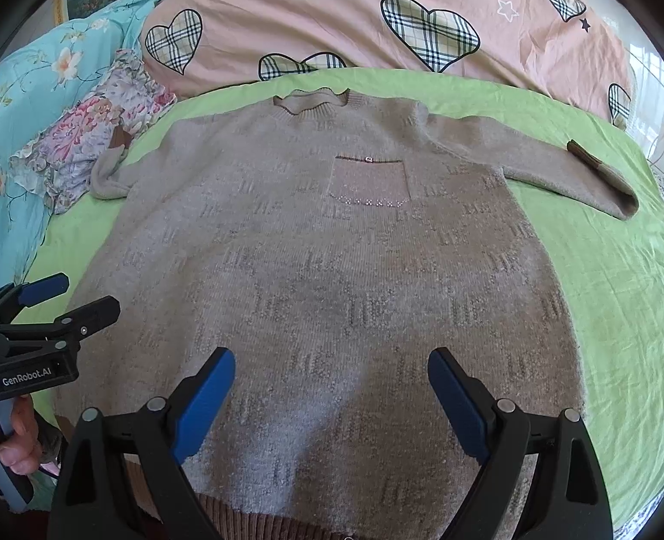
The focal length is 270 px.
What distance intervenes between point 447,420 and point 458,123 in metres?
0.384

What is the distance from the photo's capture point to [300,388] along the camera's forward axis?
5.37 inches

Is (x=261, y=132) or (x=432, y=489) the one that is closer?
(x=432, y=489)

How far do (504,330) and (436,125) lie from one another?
0.311 metres

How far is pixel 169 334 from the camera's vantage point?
15.3 cm

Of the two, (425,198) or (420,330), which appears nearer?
(420,330)

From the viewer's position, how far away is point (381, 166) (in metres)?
0.274

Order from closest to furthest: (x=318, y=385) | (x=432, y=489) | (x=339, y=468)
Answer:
(x=432, y=489), (x=339, y=468), (x=318, y=385)

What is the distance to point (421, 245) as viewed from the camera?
0.188m

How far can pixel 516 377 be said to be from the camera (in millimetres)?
106

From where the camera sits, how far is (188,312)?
0.521 feet

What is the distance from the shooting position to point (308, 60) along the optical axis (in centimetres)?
43.1

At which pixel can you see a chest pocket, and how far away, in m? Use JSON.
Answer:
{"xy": [368, 182], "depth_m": 0.254}

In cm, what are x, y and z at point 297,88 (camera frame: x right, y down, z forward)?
(-6.7, -35.9, 42.9)

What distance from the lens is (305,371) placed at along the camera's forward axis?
143 mm

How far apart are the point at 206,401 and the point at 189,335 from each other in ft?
0.271

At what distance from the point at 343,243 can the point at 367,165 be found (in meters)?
0.129

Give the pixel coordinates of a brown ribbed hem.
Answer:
(269, 531)

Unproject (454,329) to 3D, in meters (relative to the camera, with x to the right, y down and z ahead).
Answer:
(0.072, 0.034, 0.140)
